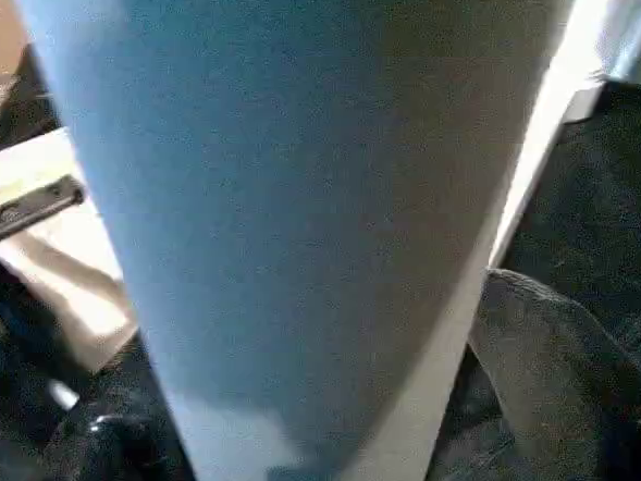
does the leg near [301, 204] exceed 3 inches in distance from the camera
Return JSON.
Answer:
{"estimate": false}
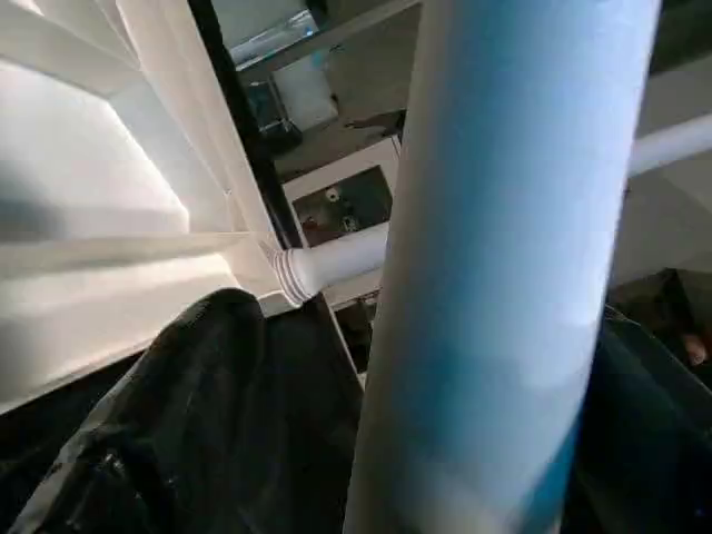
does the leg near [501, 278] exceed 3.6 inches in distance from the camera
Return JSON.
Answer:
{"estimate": false}
